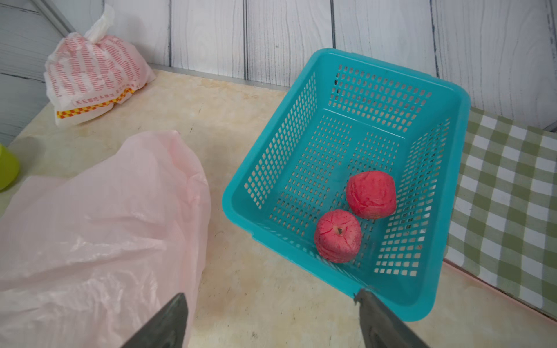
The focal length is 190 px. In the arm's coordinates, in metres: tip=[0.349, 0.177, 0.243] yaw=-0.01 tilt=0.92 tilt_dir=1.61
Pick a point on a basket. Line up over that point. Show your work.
Basket: pixel (283, 144)
Going straight down, the gripper lands at: (284, 289)
Offset right in the image ~ 0.002 m
Offset up in the image ~ 0.207 m
Image right, in the arm's axes = (cos(yaw), sin(yaw)) = (cos(-0.01), sin(-0.01)) = (1.000, -0.010)
Image up, in the arm's axes = (-sin(yaw), cos(yaw)) = (0.010, 1.000)
Move = offset right * image right + offset up * image up = 0.002 * (1.000, -0.010) + 0.207 * (0.010, 1.000) = (0.004, 0.207) m
New position = tip + move = (0.349, 0.177) + (0.004, 0.207) = (0.353, 0.384) m
Distance to move = sqrt(0.004**2 + 0.207**2) = 0.207 m
Lined up before moving (within 0.02 m)? 0.207 >= 0.02, so no
